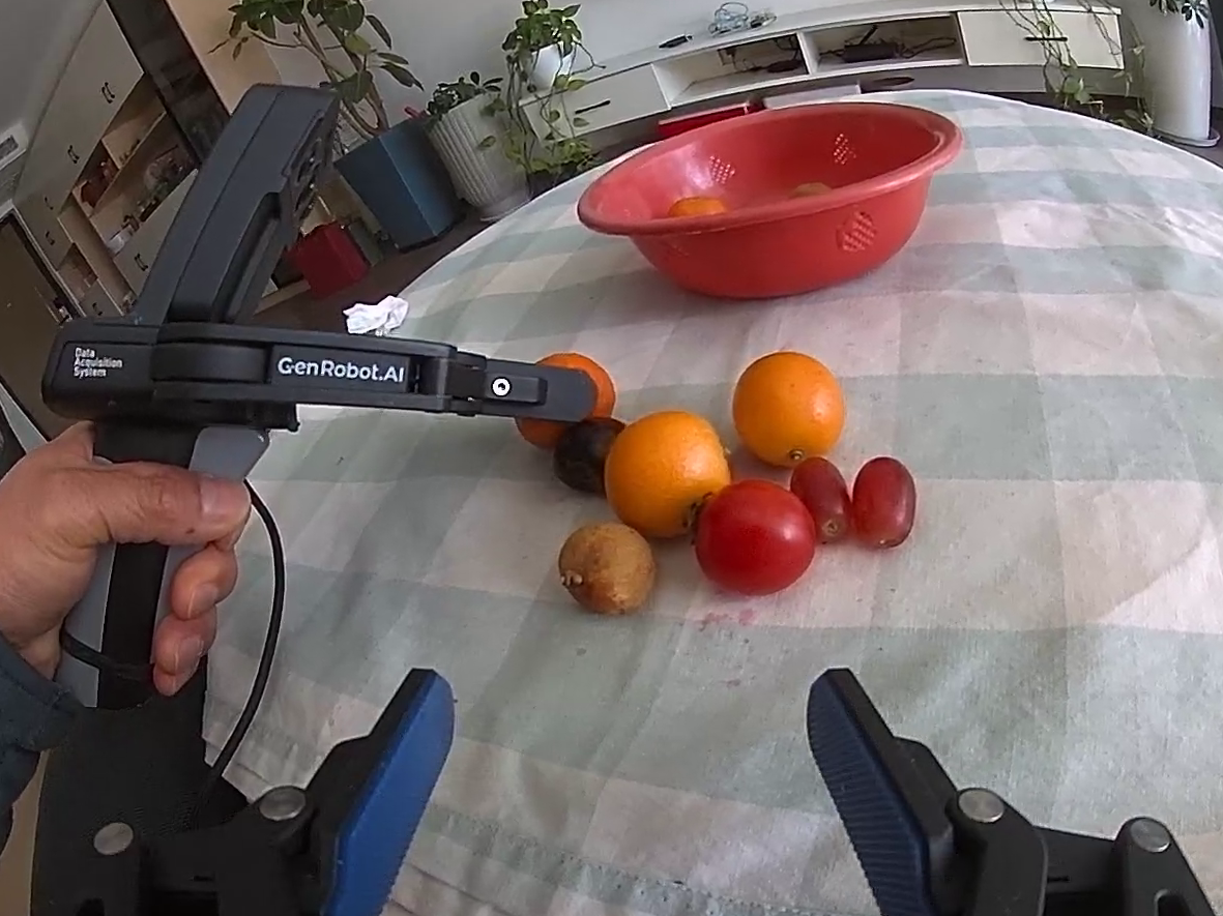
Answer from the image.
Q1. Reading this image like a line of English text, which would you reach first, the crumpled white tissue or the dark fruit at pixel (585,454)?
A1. the crumpled white tissue

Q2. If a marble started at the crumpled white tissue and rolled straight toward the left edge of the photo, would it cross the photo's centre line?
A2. no

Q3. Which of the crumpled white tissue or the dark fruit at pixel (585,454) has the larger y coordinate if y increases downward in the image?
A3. the dark fruit

